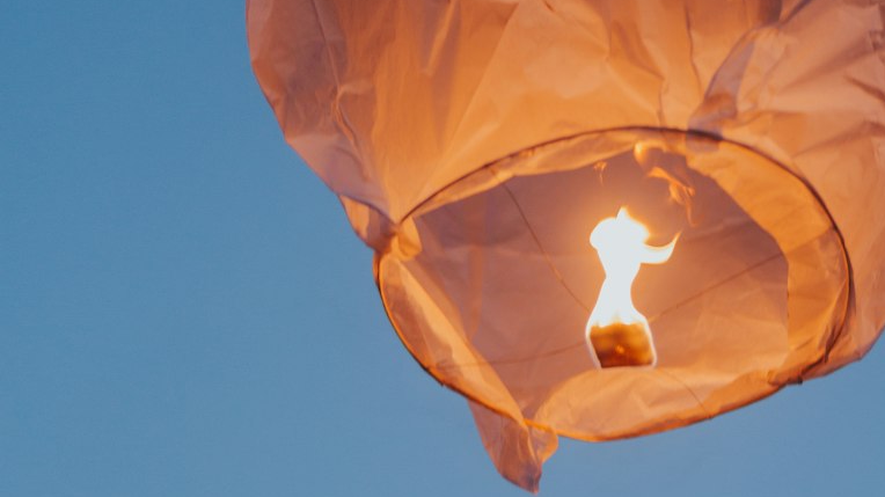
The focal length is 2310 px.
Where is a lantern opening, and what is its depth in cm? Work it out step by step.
Position in the image: (548, 279)
Endpoints: (381, 293), (846, 272)
Size in the image = √((846 − 381)² + (293 − 272)²) = 465 px
True size ≈ 38.7 cm
Depth = focal length × true size ÷ size in the image = 2310 × 38.7 ÷ 465 = 192.3 cm
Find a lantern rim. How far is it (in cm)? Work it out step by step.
Position in the image: (622, 140)
Endpoints: (375, 265), (851, 286)
Size in the image = √((851 − 375)² + (286 − 265)²) = 476 px
True size ≈ 34.0 cm
Depth = focal length × true size ÷ size in the image = 2310 × 34.0 ÷ 476 = 165.0 cm
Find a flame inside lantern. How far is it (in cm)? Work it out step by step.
Position in the image: (615, 294)
Endpoints: (619, 367), (626, 206)
Size in the image = √((626 − 619)² + (367 − 206)²) = 161 px
True size ≈ 11.9 cm
Depth = focal length × true size ÷ size in the image = 2310 × 11.9 ÷ 161 = 170.7 cm
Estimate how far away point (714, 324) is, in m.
1.955
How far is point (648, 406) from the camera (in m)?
1.874
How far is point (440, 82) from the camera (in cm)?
156.7
